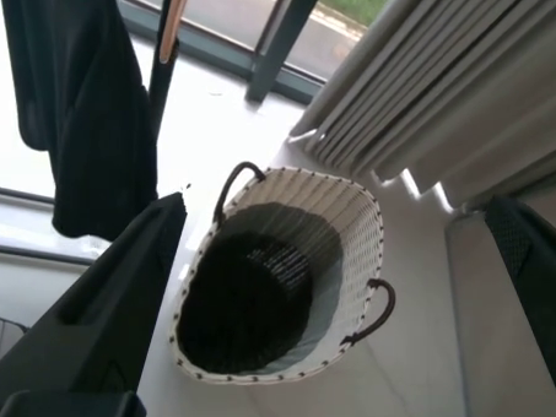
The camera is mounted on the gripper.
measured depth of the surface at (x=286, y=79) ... 1.44 metres.
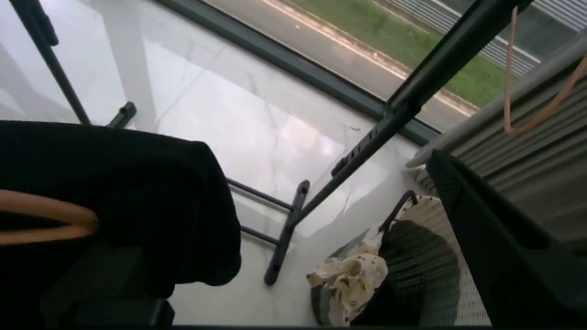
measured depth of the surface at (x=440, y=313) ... 0.95 metres.
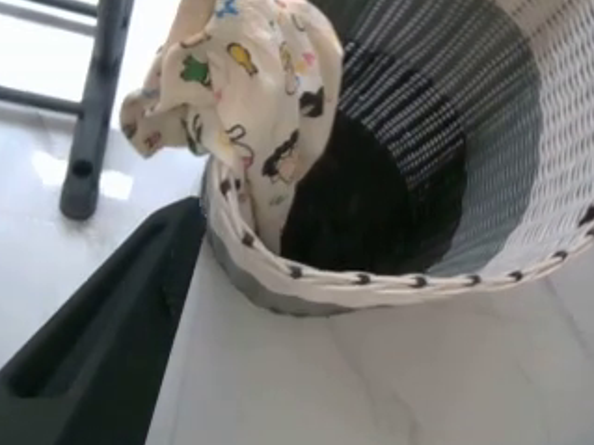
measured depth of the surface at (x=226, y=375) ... 0.90 metres.
